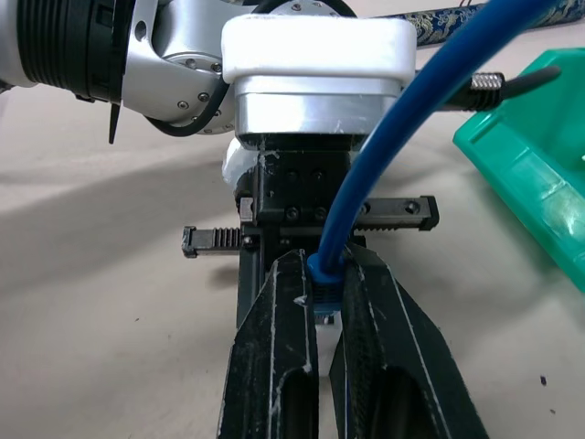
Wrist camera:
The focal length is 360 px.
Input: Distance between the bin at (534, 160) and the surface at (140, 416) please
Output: ~21.0 centimeters
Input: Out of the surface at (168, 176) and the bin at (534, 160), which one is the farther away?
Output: The surface at (168, 176)
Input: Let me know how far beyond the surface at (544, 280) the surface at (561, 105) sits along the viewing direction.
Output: ~3.6 centimeters
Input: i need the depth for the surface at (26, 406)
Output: ~13.1 centimeters
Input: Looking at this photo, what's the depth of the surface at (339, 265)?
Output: ~8.8 centimeters
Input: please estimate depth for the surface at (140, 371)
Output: ~14.0 centimeters
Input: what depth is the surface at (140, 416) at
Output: ~12.8 centimeters
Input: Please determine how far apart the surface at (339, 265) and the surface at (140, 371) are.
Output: ~10.0 centimeters
